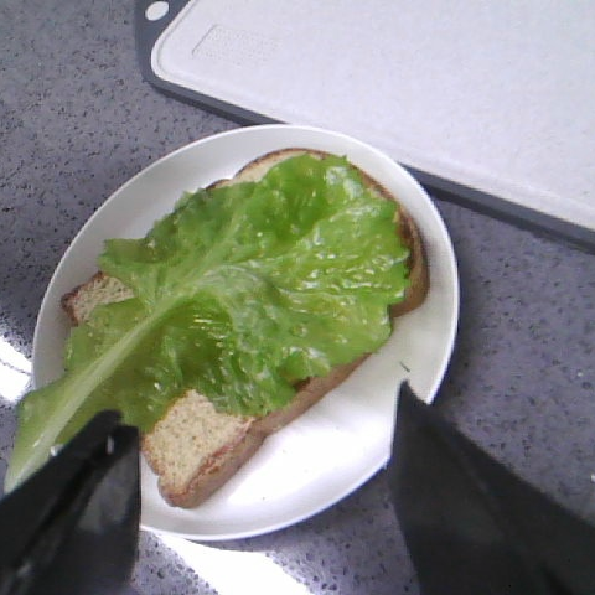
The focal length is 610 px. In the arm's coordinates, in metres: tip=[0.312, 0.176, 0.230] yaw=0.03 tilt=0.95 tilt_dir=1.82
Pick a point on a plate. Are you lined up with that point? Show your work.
Plate: pixel (315, 461)
Going straight down, the gripper lands at: (370, 547)
Error right in the image ≈ -0.015 m
Error up in the image ≈ 0.029 m
Image right, in the arm's axes = (cos(yaw), sin(yaw)) = (cos(0.03), sin(0.03)) = (1.000, 0.030)
Image up, in the arm's axes = (-sin(yaw), cos(yaw)) = (-0.030, 1.000)
Move = error right × image right + error up × image up = -0.015 × (1.000, 0.030) + 0.029 × (-0.030, 1.000) = (-0.016, 0.029) m
Target = tip + move = (0.312, 0.176) + (-0.016, 0.029) = (0.296, 0.205) m
Distance to move = √((-0.016)² + 0.029²) = 0.033 m
Lined up (within 0.02 m)? 0.033 ≥ 0.02, so no
